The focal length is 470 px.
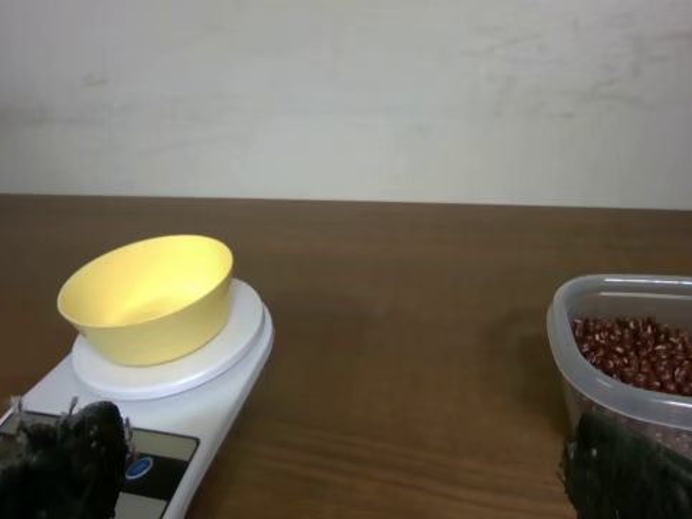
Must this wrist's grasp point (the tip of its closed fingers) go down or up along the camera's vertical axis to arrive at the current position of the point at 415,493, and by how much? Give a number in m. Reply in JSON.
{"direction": "down", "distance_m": 0.099}

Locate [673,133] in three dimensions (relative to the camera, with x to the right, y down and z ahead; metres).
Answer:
(0.365, -0.141, 0.511)

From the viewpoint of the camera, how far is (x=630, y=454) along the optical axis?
0.075 metres

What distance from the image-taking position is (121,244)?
0.586 m

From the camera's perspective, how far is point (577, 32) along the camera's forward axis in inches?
19.16

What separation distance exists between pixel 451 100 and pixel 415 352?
0.327 meters

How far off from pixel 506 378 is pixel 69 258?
50.8 centimetres

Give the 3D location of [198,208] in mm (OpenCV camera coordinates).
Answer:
(-210, -73, 670)

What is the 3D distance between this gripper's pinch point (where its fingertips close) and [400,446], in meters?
0.219

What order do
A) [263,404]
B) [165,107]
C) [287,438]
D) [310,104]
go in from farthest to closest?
[165,107] > [310,104] > [263,404] > [287,438]

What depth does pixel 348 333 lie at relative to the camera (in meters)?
0.398

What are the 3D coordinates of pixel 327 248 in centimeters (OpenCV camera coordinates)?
(-2.0, -1.2, 53.1)

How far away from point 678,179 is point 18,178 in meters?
0.955

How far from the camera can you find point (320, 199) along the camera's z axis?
657 mm

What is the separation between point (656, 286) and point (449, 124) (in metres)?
0.331

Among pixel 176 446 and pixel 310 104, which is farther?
pixel 310 104

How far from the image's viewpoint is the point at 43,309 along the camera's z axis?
47.0cm

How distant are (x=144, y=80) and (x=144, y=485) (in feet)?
1.789

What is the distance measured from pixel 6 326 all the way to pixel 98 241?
175 mm

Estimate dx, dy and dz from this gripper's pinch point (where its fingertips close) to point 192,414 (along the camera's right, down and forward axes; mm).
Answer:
(-99, 65, 206)

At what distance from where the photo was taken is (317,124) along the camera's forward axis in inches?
23.82

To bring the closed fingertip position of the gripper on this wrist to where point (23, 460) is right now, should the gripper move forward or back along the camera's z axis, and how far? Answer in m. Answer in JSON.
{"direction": "back", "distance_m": 0.026}

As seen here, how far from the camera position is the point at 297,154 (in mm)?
633

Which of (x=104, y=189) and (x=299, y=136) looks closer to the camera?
(x=299, y=136)

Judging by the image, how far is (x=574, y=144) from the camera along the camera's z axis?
0.542 metres

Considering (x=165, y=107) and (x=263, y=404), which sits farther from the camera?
(x=165, y=107)

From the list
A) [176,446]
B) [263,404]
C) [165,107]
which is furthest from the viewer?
[165,107]
